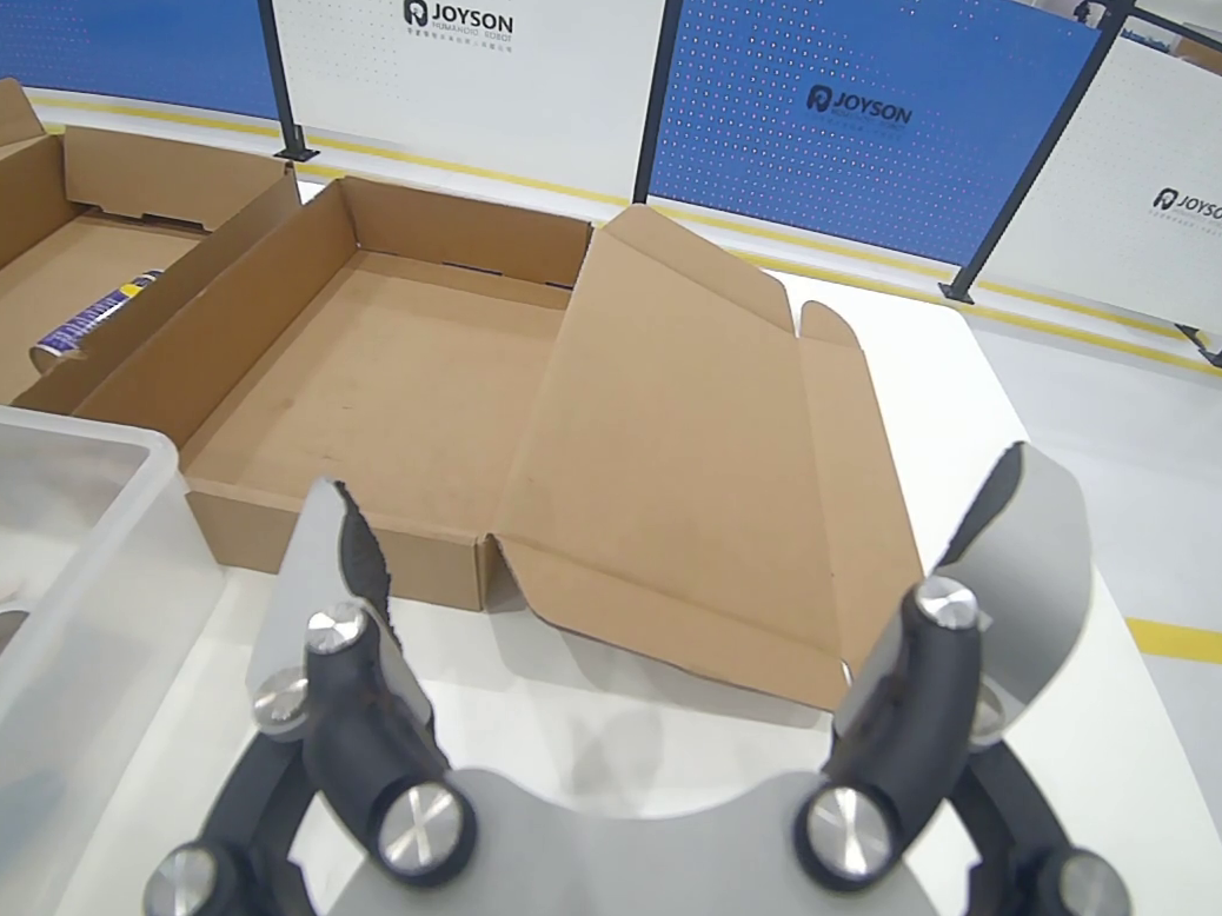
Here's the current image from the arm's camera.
the cardboard box at (675, 464) estimated length ... 48.1 cm
